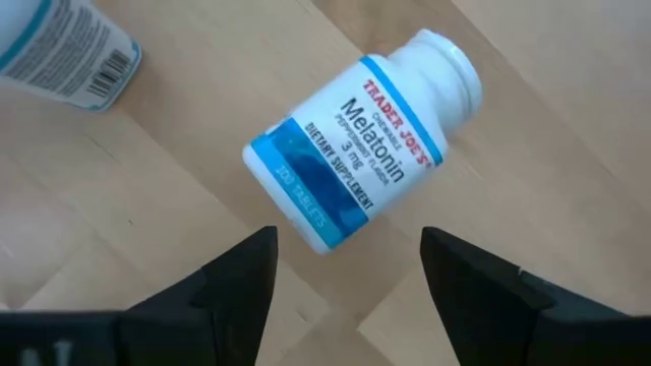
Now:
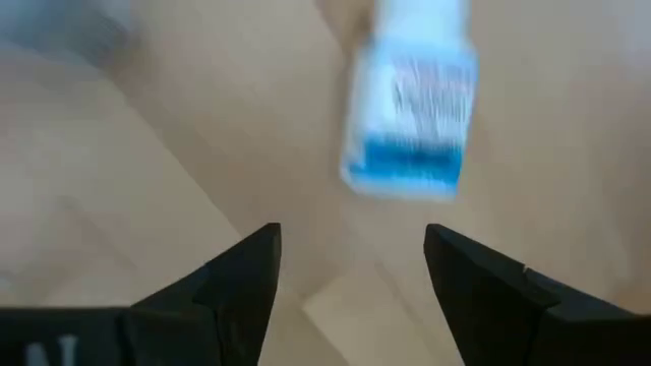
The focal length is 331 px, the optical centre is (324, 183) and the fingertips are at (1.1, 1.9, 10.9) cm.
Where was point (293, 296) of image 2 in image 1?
[346, 316]
